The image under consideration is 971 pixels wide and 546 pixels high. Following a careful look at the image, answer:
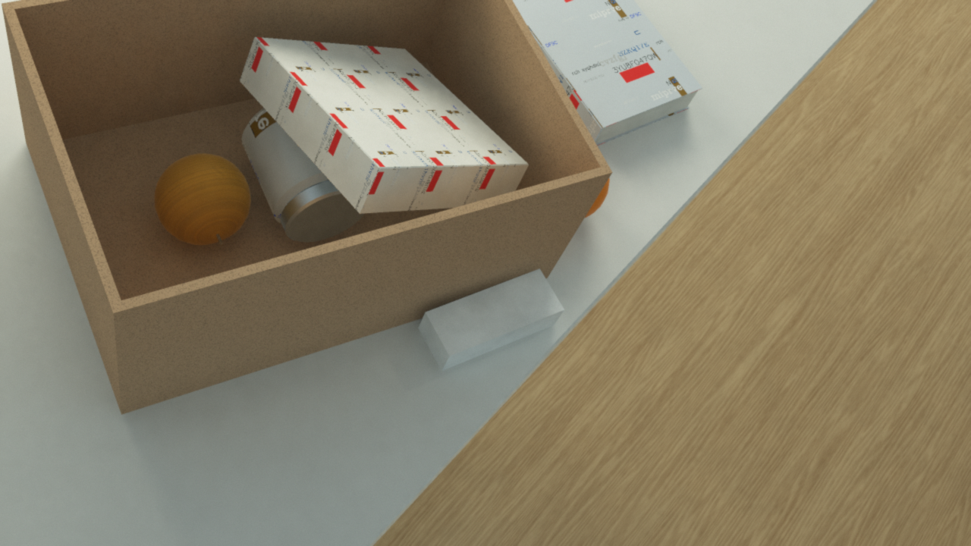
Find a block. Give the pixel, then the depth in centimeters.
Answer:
(490, 318), 92.1 centimeters

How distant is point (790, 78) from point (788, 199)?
887mm

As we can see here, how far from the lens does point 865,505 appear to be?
1.770 metres

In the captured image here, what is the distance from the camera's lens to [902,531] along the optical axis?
1763 mm

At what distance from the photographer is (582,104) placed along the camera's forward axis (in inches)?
41.70

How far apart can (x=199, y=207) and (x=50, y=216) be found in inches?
5.43

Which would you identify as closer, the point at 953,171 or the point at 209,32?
the point at 209,32

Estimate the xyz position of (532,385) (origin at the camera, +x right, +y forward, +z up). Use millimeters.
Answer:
(74, 1725, -176)

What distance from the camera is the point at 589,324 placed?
5.927 feet

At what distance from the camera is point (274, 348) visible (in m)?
0.854

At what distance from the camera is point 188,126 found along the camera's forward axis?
971 mm

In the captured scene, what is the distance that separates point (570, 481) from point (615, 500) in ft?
0.247

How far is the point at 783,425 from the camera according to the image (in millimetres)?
1805

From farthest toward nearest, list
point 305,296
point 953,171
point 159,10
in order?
1. point 953,171
2. point 159,10
3. point 305,296

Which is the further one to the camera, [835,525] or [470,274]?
[835,525]

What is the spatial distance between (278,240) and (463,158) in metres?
0.191

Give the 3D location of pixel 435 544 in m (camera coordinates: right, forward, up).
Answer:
(-0.071, 1.562, -0.385)

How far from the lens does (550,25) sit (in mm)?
1097
